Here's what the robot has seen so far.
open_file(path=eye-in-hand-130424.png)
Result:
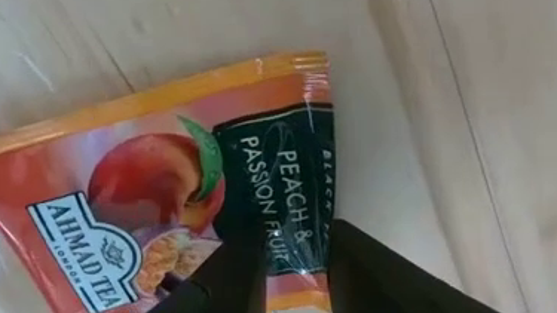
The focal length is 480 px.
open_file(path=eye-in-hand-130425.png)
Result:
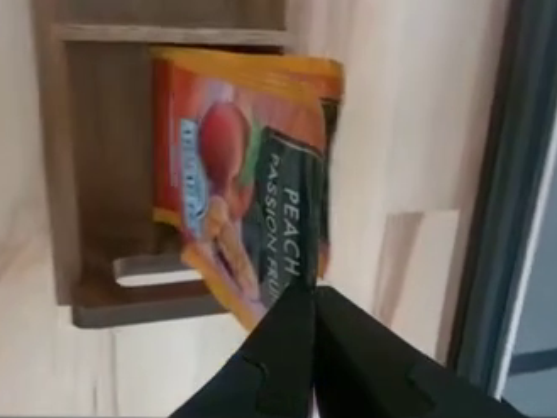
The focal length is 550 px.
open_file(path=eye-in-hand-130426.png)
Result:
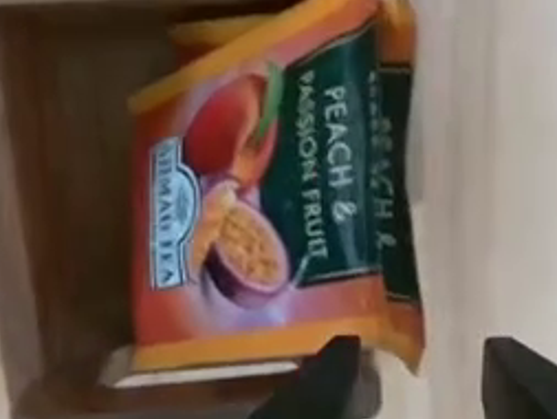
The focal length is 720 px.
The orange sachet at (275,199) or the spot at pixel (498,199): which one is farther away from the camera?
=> The spot at pixel (498,199)
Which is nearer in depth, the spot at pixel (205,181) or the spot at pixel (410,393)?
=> The spot at pixel (205,181)
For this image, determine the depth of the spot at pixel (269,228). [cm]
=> Approx. 13.3 cm
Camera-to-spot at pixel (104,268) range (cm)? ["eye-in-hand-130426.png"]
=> Approx. 18.3 cm
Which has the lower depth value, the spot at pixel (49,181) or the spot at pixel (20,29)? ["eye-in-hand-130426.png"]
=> The spot at pixel (20,29)
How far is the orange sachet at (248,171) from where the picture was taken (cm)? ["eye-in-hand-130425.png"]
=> Approx. 12.7 cm
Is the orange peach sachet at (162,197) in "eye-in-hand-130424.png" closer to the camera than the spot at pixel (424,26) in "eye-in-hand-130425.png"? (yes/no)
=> Yes
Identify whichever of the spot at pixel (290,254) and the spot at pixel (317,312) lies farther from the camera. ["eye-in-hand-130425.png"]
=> The spot at pixel (290,254)
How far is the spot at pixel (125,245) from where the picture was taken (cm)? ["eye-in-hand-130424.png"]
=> Approx. 10.1 cm
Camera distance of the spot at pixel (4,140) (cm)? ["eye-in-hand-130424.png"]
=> Approx. 9.5 cm
